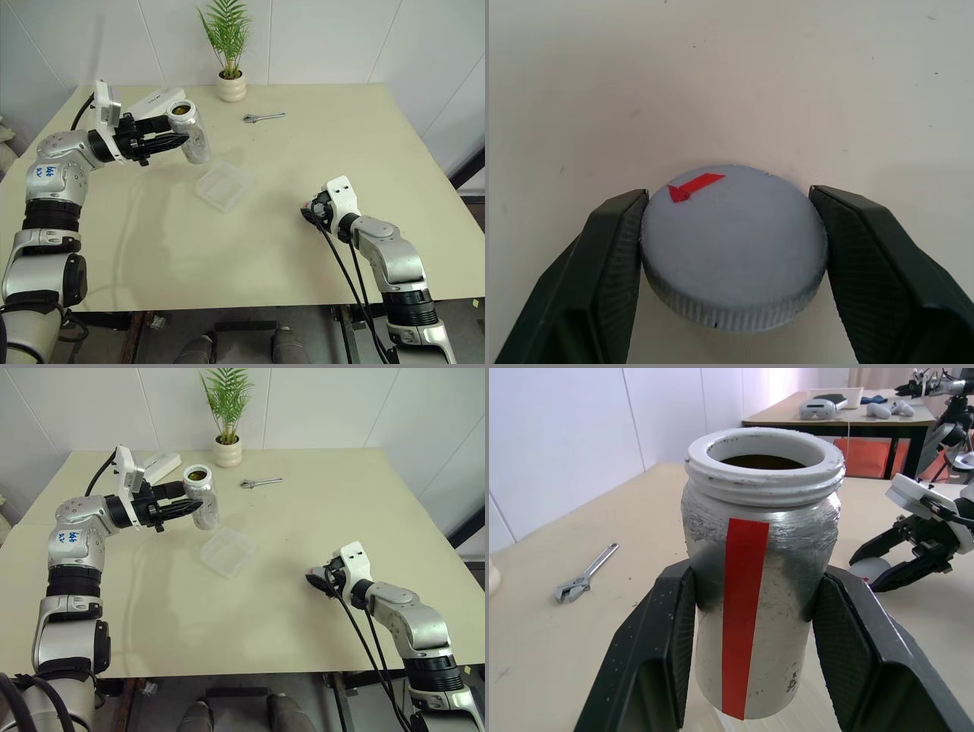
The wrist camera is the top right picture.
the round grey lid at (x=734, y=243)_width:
4.5 cm
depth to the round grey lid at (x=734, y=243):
8.2 cm
